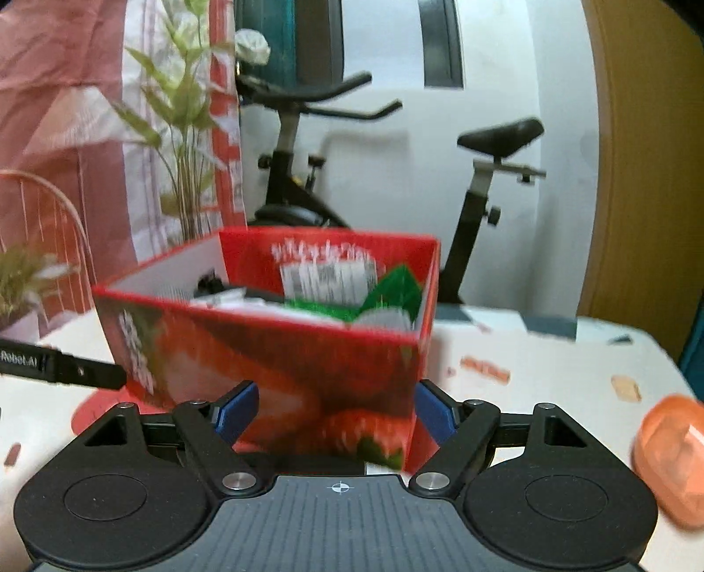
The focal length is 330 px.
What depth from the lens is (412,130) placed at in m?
1.02

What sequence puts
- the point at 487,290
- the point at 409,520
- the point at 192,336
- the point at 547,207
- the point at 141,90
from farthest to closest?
the point at 487,290 → the point at 547,207 → the point at 141,90 → the point at 192,336 → the point at 409,520

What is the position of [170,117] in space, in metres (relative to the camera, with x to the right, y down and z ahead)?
(-0.385, -0.438, 0.593)

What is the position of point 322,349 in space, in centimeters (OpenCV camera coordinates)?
(-0.8, 2.4, 18.5)

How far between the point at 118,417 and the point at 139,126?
709 millimetres

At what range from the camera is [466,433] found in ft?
0.24

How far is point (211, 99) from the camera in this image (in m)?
0.69

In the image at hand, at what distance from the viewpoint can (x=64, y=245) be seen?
43.2 cm

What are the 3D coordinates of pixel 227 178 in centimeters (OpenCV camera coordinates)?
(-30.5, -35.5, 82.2)

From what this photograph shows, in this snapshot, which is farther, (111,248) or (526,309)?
(526,309)

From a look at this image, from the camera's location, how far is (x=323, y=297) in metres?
0.43

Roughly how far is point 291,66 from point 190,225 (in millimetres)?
1052

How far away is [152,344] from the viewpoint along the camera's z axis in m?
0.25

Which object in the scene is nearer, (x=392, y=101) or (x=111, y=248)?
(x=111, y=248)

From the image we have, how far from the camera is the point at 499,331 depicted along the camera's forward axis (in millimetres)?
417

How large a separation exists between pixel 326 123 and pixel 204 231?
2.212ft

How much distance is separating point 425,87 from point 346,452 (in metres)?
1.18

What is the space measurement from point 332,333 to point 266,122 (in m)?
1.26

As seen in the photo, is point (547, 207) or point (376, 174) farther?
point (376, 174)

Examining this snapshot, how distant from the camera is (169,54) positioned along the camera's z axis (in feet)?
1.70

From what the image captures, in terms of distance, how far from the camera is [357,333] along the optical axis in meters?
0.17

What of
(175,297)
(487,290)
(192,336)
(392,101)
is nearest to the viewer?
(192,336)

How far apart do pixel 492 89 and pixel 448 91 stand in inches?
6.35
